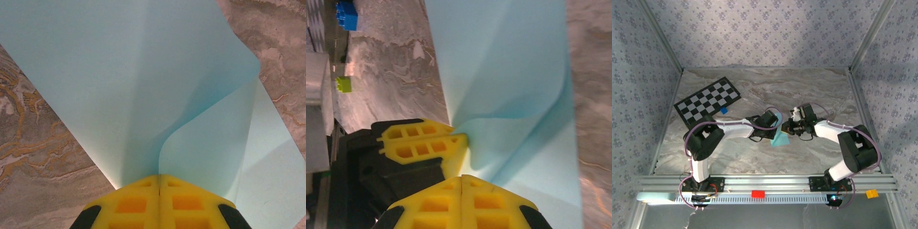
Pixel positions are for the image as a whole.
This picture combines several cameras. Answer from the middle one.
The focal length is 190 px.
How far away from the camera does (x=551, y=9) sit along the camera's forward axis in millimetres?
91

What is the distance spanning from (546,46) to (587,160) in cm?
6.1

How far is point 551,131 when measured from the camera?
0.102 metres

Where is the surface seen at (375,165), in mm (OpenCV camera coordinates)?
(-49, 30, 109)

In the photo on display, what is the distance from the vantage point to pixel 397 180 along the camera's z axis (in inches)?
4.17

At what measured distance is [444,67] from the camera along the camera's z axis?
6.34 inches

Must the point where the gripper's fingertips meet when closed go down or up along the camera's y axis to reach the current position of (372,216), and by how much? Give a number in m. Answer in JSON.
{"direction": "down", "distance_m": 0.025}

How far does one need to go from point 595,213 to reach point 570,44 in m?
0.084

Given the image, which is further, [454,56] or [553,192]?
[454,56]

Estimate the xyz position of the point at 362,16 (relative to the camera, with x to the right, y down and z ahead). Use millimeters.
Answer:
(-152, -155, 290)

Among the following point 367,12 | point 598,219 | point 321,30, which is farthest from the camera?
point 321,30

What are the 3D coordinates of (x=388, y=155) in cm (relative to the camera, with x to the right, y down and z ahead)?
(-4.4, 2.5, 11.5)

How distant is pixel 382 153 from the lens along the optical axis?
115 mm

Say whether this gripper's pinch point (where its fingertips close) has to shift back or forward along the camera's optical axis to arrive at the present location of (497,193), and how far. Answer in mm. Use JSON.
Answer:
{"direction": "back", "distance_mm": 21}

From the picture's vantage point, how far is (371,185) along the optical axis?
10.5 centimetres

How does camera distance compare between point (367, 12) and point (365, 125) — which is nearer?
point (367, 12)

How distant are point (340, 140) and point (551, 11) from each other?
0.144 m

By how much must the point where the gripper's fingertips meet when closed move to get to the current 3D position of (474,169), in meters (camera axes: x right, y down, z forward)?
(0.011, 0.010, 0.058)

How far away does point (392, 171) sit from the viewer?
0.105 m

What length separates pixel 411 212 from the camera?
61 mm

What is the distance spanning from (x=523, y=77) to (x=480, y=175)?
0.083m

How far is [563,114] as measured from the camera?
9.5cm

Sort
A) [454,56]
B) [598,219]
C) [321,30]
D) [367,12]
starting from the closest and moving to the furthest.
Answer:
1. [598,219]
2. [454,56]
3. [367,12]
4. [321,30]

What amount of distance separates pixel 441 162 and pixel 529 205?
0.064 metres

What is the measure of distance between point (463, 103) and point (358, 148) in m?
0.081

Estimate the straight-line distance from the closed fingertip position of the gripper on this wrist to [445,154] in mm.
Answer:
34

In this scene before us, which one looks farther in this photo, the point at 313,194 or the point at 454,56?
the point at 454,56
